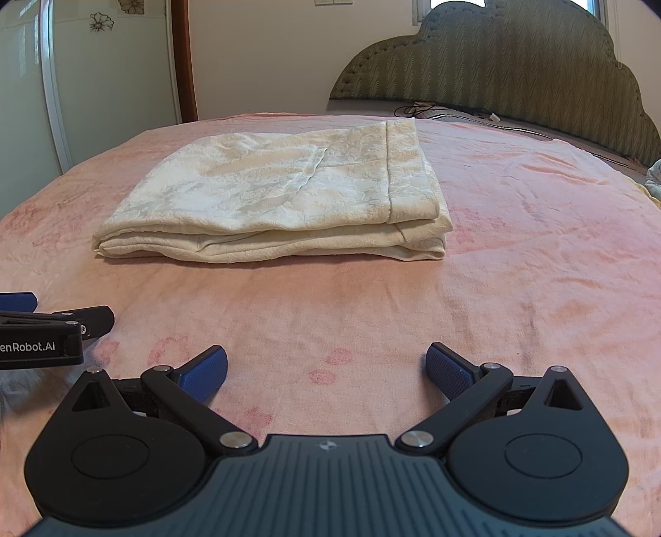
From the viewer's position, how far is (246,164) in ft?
0.952

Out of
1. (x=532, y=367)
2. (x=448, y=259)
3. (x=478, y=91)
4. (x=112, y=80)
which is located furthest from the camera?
(x=478, y=91)

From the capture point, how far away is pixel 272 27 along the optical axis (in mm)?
1106

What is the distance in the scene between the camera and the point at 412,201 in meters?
0.192

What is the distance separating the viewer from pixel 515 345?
14.6 centimetres

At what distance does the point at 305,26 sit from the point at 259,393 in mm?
1579

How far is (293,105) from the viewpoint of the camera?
1371 millimetres

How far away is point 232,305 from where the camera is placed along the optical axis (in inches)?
6.93

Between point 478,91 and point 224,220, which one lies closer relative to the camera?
point 224,220

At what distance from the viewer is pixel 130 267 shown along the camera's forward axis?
205 mm

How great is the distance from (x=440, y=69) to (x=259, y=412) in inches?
60.64

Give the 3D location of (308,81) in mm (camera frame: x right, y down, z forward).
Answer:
(-105, -964, 1283)

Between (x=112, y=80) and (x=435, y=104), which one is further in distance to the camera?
(x=435, y=104)

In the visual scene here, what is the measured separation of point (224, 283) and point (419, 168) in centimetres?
17.4

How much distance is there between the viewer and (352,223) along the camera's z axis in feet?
0.629

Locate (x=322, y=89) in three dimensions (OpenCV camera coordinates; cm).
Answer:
(-3.5, -92.2, 130.6)

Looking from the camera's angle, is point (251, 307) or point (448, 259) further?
point (448, 259)

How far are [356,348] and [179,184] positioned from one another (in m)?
0.223

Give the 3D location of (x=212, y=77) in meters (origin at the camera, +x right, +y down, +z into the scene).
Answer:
(-0.617, -1.058, 1.284)

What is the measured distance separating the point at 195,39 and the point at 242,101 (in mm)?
478

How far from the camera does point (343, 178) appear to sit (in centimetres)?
25.2

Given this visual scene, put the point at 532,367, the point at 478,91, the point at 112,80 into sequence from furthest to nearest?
the point at 478,91
the point at 112,80
the point at 532,367

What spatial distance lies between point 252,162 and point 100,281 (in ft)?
0.609
